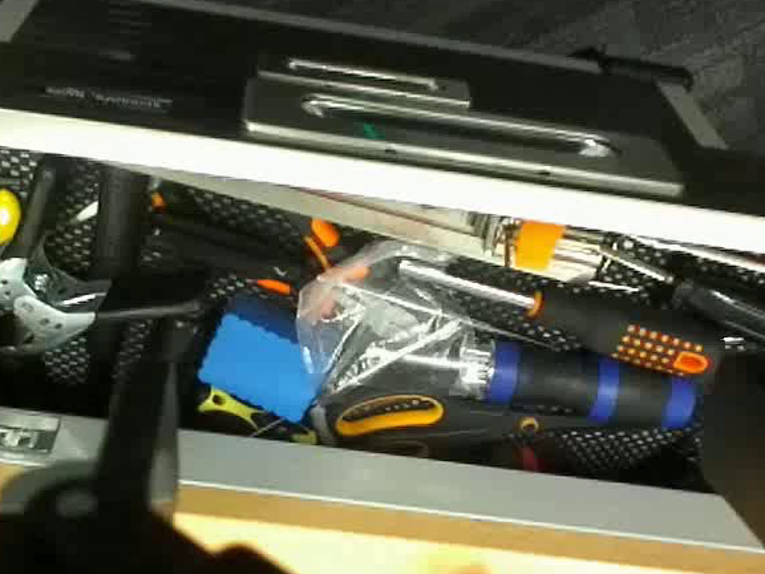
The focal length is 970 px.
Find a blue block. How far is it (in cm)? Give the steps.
Position in the image: (258, 359)
Edge pixels: (214, 331), (315, 373)
Apparent size = sqrt((315 - 214)^2 + (373 - 331)^2) = 109 px
True size ≈ 6.2 cm
Depth = focal length * true size / apparent size = 970 * 6.2 / 109 = 55.2 cm
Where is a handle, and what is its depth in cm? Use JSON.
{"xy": [460, 136], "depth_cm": 46.7}
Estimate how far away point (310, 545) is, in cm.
51.3
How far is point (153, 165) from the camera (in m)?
0.421
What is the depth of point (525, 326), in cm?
57.5
